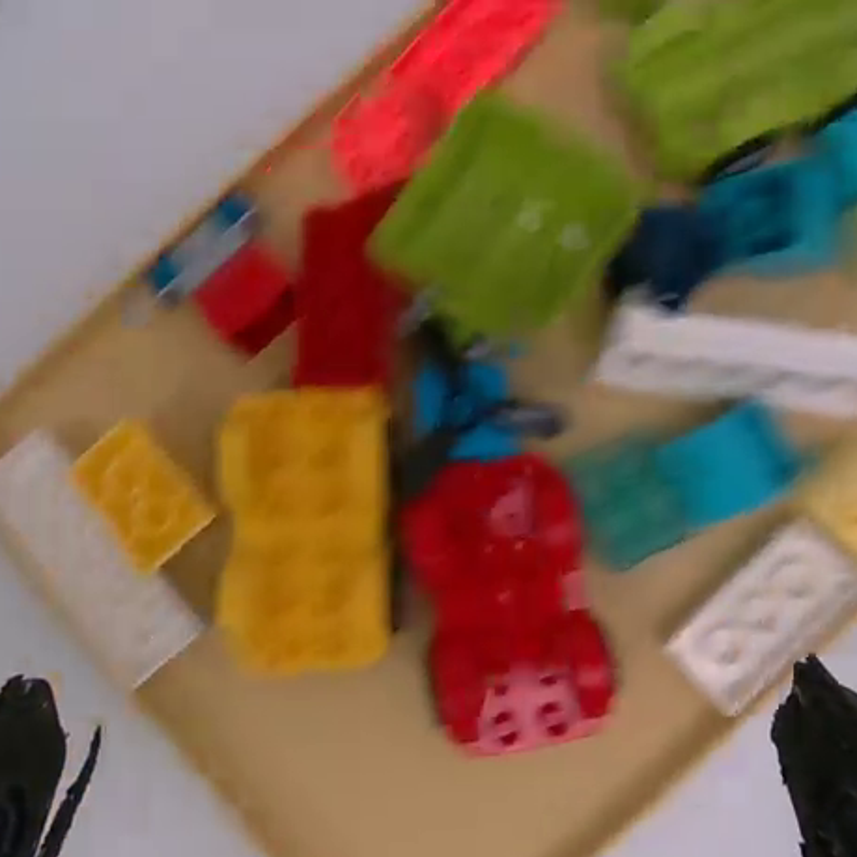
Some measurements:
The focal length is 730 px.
Q: Depth estimate for the yellow block @ (303, 533), please.
(A) 24 centimeters
(B) 39 centimeters
A: A
Q: How far to go forward till I'm level with the small brick @ (146, 493)?
(A) 16 centimeters
(B) 9 centimeters
A: A
Q: Tell me the sideways distance I'd have to cover to line up with the small brick @ (146, 493).
(A) left 9 centimeters
(B) right 9 centimeters
A: A
Q: What forward advance puts the fingertips level with the long brick @ (94, 570)?
(A) 41 centimeters
(B) 25 centimeters
(C) 68 centimeters
(D) 15 centimeters
A: D
Q: Before grasping the yellow block @ (303, 533), should you move the gripper right?
(A) Yes
(B) No
A: B
